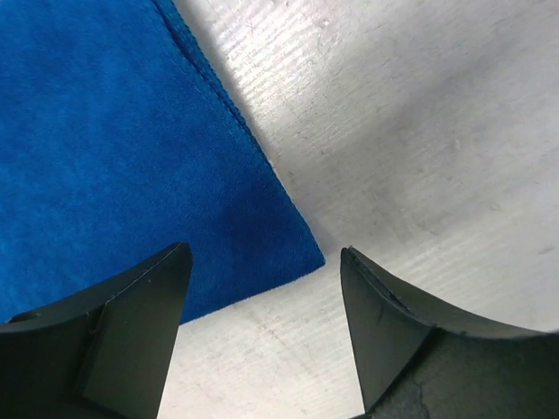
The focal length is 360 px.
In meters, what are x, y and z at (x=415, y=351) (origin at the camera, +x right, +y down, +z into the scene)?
(0.026, 0.028, 0.068)

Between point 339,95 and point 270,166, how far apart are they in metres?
0.043

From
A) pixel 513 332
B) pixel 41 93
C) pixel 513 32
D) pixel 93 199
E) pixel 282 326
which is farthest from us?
pixel 282 326

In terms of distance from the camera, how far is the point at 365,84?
0.149 meters

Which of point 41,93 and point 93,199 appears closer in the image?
point 41,93

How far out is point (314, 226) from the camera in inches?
6.98

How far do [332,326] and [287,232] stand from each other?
65 mm

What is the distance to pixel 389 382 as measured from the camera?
83 millimetres

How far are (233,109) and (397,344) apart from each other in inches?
4.59

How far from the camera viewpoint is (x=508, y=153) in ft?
0.496

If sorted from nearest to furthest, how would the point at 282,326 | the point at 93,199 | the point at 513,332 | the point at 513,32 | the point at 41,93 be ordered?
the point at 513,332 < the point at 513,32 < the point at 41,93 < the point at 93,199 < the point at 282,326

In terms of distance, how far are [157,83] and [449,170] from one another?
0.134 metres

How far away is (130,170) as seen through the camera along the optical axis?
0.173 meters

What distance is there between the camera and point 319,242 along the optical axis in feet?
0.592

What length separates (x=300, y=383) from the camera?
0.219m

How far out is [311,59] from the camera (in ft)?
0.489

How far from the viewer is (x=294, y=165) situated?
0.549 feet

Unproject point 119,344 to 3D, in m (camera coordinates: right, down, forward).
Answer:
(-0.039, 0.033, 0.085)

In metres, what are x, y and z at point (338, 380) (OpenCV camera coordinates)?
(0.036, 0.104, 0.213)

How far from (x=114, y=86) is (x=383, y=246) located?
146 mm

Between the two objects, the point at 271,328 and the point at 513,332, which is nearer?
the point at 513,332

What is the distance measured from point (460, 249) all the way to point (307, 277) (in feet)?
0.250

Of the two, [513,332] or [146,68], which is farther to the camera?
[146,68]
